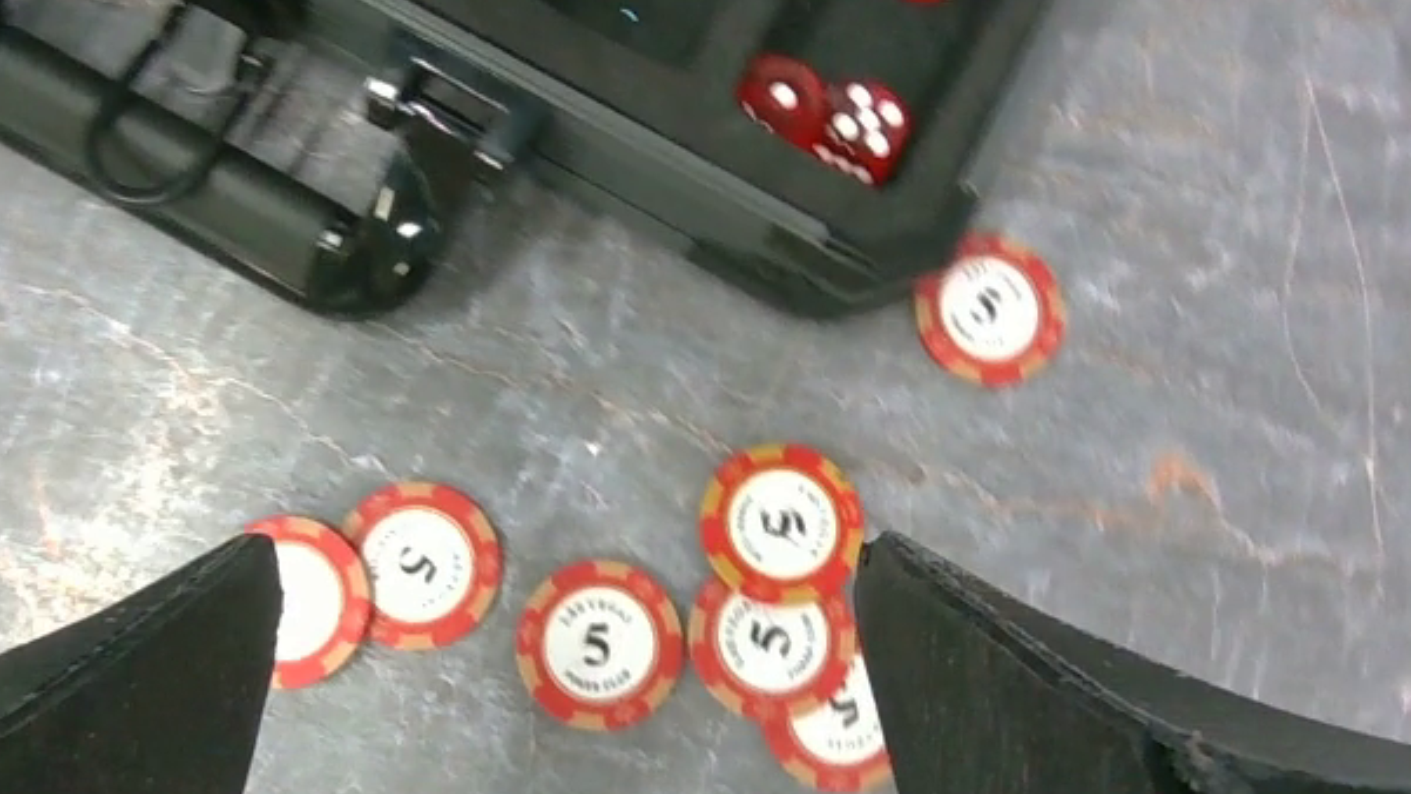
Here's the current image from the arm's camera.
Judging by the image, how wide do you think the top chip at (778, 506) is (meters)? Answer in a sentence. In reality, the top chip at (778, 506) is 0.040 m wide.
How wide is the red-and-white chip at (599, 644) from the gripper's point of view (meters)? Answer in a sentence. Edge to edge, the red-and-white chip at (599, 644) spans 0.039 m.
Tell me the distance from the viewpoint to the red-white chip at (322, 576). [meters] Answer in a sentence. Seen from the camera, the red-white chip at (322, 576) lies at a depth of 0.237 m.
